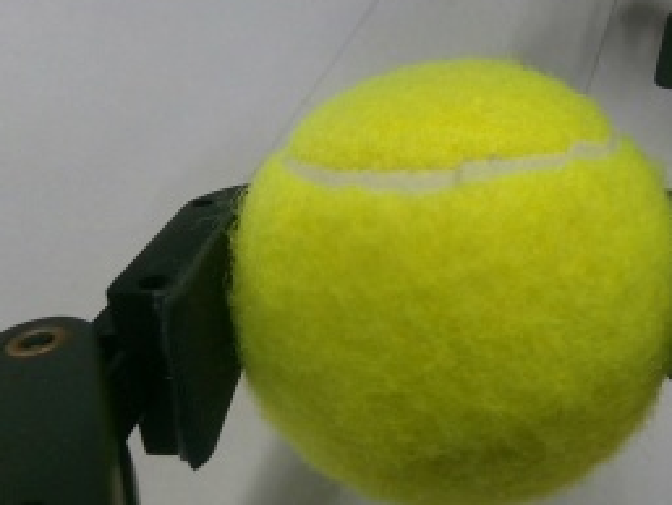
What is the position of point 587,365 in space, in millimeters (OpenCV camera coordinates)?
(31, 14, 67)

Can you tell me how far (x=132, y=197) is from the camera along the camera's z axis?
17.4cm

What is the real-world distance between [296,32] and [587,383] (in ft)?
0.615

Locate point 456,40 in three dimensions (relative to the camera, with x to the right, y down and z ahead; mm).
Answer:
(50, -87, 231)

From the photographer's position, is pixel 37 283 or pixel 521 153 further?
pixel 37 283

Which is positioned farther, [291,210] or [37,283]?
[37,283]

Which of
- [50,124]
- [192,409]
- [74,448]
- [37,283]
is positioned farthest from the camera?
[50,124]

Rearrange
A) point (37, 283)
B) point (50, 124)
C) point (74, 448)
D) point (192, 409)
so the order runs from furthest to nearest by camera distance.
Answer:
point (50, 124) > point (37, 283) > point (192, 409) > point (74, 448)

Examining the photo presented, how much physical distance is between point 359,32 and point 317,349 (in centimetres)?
18.0

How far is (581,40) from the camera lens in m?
0.242

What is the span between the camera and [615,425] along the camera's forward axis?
0.071m

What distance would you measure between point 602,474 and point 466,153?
0.122 meters

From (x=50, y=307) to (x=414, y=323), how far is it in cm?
12.0

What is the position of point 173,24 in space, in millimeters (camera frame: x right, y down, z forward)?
(-56, -81, 213)

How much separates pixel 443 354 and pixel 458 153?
2.5 cm

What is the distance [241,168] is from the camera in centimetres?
18.5

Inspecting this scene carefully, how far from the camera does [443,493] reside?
2.92 inches

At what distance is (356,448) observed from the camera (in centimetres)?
7.5

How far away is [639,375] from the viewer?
70 millimetres

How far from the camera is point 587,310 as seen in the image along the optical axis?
0.066m

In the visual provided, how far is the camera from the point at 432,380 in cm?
6.8

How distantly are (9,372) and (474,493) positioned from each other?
0.196 ft

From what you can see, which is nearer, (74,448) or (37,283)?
(74,448)
